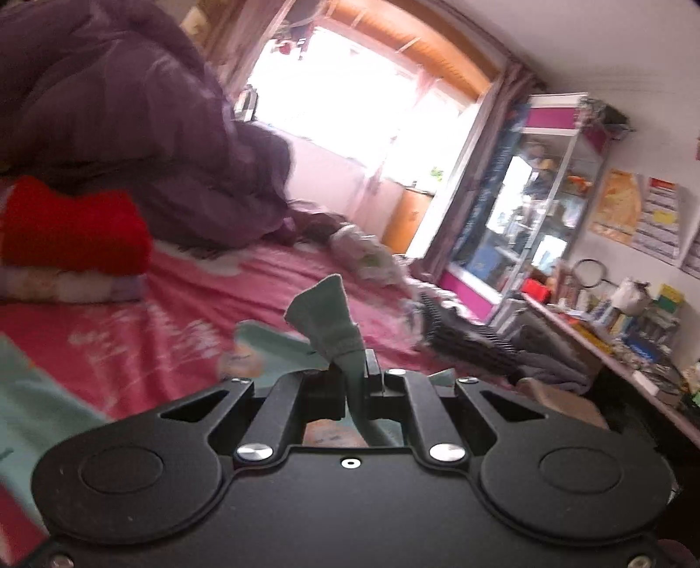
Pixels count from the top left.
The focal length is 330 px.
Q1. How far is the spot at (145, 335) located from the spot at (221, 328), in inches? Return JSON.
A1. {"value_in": 4.0}

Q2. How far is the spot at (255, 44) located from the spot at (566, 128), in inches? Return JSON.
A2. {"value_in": 83.0}

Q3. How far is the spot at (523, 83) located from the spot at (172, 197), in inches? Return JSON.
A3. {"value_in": 106.0}

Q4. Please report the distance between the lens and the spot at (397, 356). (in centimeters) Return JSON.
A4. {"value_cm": 51.7}

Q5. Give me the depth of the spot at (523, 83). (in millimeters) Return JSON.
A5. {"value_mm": 2008}

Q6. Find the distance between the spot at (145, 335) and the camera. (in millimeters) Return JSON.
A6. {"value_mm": 298}

